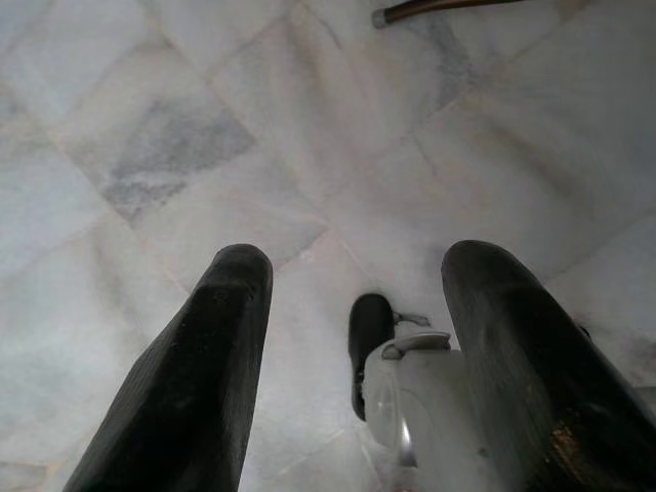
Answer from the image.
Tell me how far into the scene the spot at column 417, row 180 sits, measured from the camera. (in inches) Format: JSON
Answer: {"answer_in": 26}
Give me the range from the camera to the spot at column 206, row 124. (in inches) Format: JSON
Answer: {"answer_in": 26}
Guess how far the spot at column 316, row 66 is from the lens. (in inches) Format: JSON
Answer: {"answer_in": 26}
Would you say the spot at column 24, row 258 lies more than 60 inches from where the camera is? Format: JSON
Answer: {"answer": false}
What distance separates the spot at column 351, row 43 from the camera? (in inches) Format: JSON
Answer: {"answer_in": 26}
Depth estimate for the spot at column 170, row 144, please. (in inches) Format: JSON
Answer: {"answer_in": 26}
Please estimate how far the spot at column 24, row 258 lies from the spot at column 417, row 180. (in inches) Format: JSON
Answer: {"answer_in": 25}
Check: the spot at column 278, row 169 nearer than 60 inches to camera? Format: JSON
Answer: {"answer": true}
